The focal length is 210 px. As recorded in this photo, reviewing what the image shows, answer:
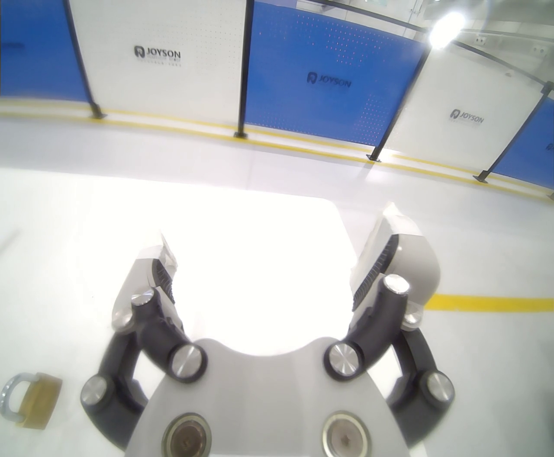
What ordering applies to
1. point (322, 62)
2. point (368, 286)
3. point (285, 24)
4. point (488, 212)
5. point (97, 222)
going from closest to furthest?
1. point (368, 286)
2. point (97, 222)
3. point (285, 24)
4. point (322, 62)
5. point (488, 212)

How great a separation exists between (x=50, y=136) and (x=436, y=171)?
378.6 centimetres

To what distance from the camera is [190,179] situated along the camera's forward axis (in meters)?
1.506

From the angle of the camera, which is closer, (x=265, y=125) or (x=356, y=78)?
(x=356, y=78)

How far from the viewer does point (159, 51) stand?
1.587 meters

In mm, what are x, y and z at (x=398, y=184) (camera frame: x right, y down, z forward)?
(1187, -332, 1946)

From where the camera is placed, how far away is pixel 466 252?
1405 millimetres

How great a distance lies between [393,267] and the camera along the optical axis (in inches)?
3.24

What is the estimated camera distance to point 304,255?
0.360 metres

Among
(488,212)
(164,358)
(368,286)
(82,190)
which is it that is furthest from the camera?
(488,212)

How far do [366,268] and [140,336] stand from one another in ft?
0.316

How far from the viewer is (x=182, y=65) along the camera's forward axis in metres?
1.661

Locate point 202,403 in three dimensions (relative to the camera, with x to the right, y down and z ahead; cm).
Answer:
(-1.7, 4.5, 4.8)

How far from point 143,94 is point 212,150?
0.818m

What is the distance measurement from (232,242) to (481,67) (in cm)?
258.6

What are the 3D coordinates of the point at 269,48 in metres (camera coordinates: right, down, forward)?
(-0.037, -1.342, 1.581)

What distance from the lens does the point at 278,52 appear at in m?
1.602

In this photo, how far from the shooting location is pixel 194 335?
24.7 centimetres

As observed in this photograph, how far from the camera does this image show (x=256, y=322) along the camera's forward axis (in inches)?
10.61

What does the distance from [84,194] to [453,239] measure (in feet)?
6.659

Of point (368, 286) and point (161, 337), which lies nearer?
point (161, 337)

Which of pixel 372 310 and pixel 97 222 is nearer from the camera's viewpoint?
pixel 372 310

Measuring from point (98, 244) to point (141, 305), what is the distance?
12.85 inches
